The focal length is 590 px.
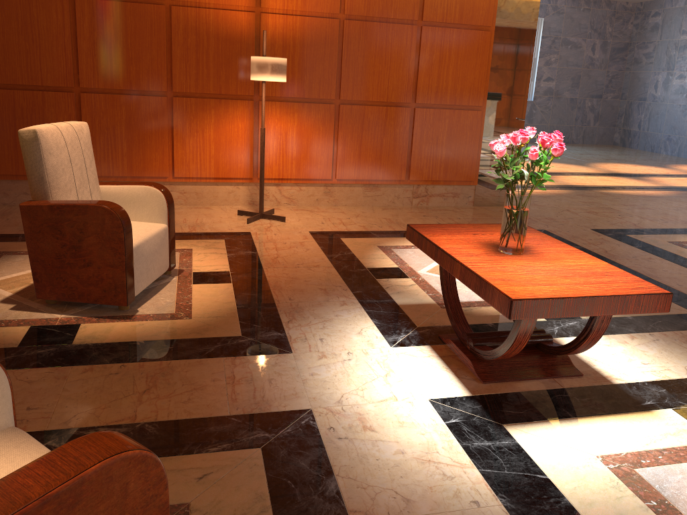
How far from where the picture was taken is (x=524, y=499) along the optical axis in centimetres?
194

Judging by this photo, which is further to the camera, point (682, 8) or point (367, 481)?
point (682, 8)

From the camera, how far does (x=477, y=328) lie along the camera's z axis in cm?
329

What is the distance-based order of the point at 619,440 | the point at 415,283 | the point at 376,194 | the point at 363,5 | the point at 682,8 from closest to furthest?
the point at 619,440
the point at 415,283
the point at 363,5
the point at 376,194
the point at 682,8

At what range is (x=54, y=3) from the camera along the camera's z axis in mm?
5110

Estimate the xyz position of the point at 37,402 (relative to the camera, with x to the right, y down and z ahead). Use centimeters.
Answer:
(-121, 67, 234)

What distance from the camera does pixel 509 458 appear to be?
2155mm

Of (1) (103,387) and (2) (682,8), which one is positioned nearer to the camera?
(1) (103,387)

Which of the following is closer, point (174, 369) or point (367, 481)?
point (367, 481)

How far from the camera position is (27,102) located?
5.26 meters

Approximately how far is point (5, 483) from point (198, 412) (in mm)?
1340

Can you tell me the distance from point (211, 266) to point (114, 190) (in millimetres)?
813

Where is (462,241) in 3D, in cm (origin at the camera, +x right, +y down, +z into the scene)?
(60, 4, 300)

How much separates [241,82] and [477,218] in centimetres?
268

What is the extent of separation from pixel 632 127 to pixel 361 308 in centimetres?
1359

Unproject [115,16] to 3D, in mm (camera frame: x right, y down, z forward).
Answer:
(-2010, -1919, 5247)

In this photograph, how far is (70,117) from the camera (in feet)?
17.6

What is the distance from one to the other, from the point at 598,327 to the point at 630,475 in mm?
649

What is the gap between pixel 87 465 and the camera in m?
1.07

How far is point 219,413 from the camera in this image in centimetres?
234

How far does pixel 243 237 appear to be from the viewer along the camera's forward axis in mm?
4842

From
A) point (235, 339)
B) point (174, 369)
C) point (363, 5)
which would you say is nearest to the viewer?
point (174, 369)

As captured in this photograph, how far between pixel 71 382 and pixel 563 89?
569 inches
